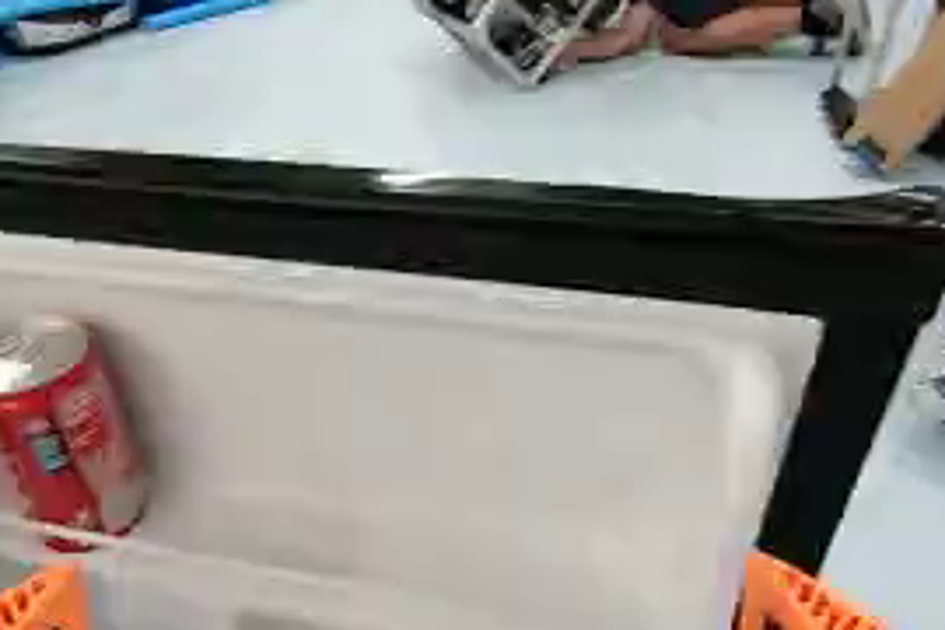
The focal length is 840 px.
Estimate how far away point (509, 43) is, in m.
2.480
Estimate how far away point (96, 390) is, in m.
0.365
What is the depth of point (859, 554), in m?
1.159
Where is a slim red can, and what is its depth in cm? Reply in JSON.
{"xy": [50, 400], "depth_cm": 35.0}
